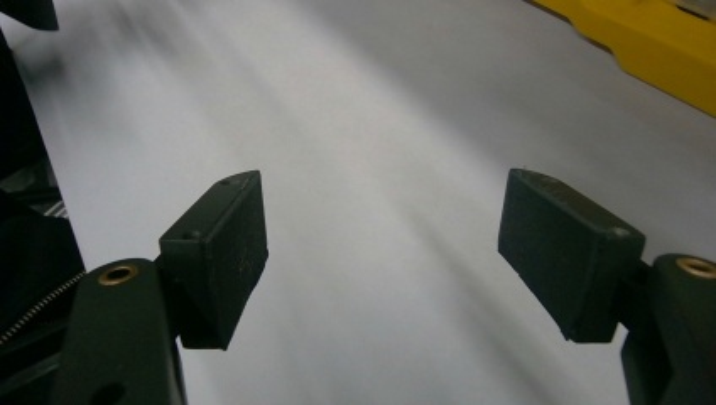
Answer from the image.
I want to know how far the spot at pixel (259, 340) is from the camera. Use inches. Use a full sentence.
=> From where the picture was taken, the spot at pixel (259, 340) is about 6.5 inches away.
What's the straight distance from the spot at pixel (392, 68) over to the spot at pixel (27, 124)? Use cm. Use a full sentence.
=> The direct distance between the spot at pixel (392, 68) and the spot at pixel (27, 124) works out to 136.9 centimeters.
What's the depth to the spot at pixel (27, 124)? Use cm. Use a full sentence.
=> The z-distance from the camera to the spot at pixel (27, 124) is 110.6 centimeters.
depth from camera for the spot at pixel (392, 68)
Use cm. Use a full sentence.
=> Looking through the camera, the spot at pixel (392, 68) is about 20.7 centimeters away.
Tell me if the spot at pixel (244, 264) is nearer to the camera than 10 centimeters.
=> yes
